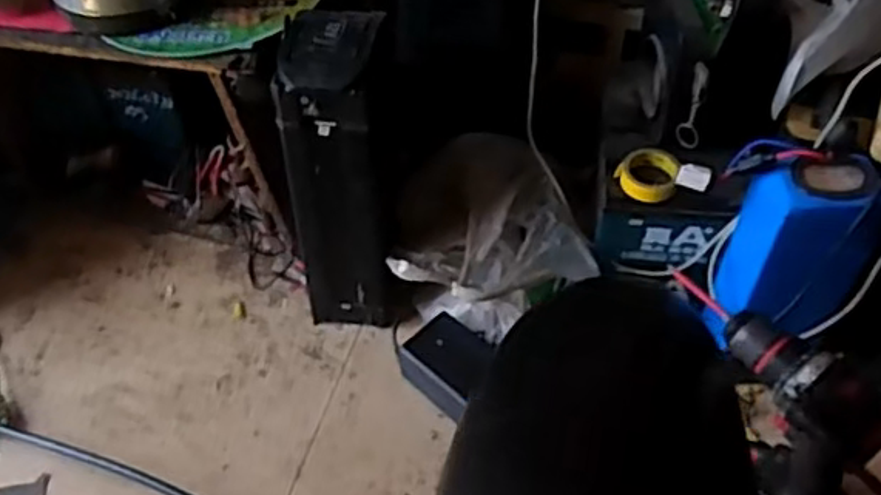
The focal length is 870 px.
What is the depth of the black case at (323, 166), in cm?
91.1
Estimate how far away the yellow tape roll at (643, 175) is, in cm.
85.8
